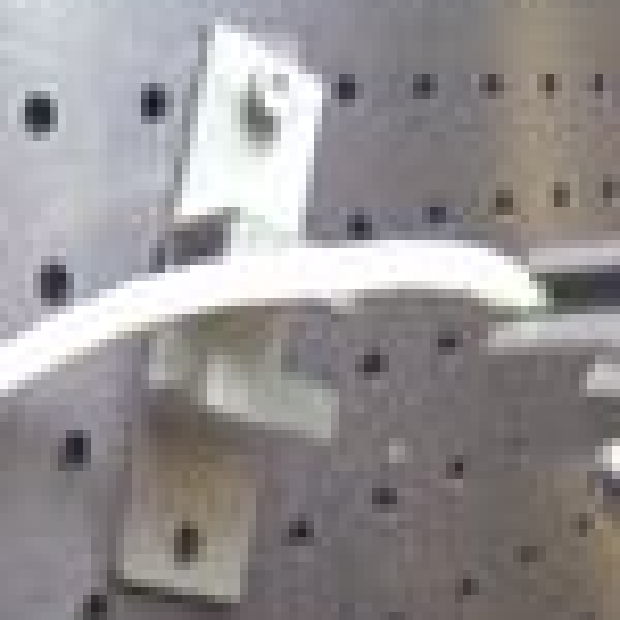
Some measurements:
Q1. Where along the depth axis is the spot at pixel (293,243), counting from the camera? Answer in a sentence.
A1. In this image, the depth of the spot at pixel (293,243) is roughly 15.8 cm.

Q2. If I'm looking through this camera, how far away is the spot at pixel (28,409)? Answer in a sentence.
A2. From the lens, the spot at pixel (28,409) is about 15.8 cm away.

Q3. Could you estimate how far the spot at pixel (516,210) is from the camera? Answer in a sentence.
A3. Looking through the camera, the spot at pixel (516,210) is about 23.3 cm away.

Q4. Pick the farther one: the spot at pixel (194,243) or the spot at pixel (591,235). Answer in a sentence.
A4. Ranking the spot at pixel (194,243) and the spot at pixel (591,235) by depth, the farther comes out as the spot at pixel (591,235).

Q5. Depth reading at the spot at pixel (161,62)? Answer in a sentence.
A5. In camera coordinates, the spot at pixel (161,62) has a depth of 17.4 cm.

